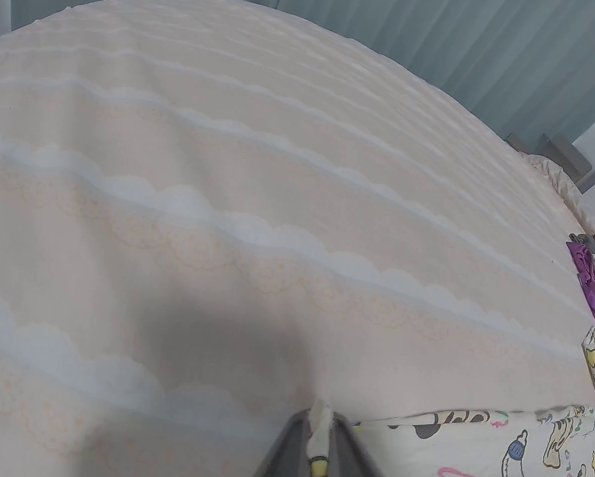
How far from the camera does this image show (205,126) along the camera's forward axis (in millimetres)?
157

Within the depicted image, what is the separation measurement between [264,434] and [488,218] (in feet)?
0.970

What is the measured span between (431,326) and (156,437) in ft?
0.419

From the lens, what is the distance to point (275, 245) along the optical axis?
11.5 centimetres

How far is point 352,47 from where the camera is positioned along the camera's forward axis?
2.020ft

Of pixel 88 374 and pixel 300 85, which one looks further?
pixel 300 85

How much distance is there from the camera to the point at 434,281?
141 millimetres

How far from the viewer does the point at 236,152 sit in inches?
5.87

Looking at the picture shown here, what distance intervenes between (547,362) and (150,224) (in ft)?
0.938

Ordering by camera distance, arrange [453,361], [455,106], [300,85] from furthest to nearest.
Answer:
[455,106]
[300,85]
[453,361]

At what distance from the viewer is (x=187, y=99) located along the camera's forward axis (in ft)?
0.564

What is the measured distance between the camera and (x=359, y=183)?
174 mm

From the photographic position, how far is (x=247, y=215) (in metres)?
0.120

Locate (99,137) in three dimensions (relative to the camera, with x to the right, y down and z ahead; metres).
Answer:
(-0.109, -0.059, 0.122)

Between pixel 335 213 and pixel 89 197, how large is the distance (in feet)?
0.397

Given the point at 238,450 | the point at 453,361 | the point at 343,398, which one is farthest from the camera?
the point at 453,361

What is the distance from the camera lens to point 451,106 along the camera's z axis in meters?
0.661

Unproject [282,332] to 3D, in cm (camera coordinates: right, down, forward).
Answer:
(-0.6, 3.4, 9.0)

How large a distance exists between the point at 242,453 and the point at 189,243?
77 millimetres

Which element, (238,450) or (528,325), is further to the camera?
(528,325)

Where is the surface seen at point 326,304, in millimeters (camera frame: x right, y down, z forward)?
(12, 27, 104)

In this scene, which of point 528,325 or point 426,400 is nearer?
point 426,400

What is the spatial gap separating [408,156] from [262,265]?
20.7 centimetres
